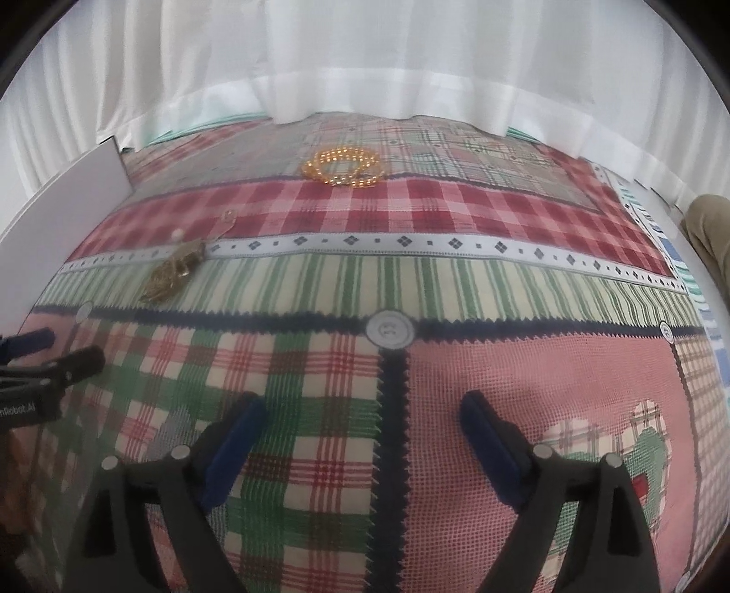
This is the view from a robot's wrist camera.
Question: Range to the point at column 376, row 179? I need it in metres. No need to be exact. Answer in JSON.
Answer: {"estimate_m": 0.22}

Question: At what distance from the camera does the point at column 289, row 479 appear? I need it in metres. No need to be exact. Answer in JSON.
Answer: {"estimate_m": 0.09}

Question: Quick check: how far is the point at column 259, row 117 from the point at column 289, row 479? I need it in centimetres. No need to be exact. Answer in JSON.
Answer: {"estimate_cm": 55}

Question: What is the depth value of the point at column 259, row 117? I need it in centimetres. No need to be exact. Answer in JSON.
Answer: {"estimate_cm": 40}

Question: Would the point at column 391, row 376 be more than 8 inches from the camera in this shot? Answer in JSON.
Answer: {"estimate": false}

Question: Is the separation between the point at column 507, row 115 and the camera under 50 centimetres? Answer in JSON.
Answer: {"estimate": true}

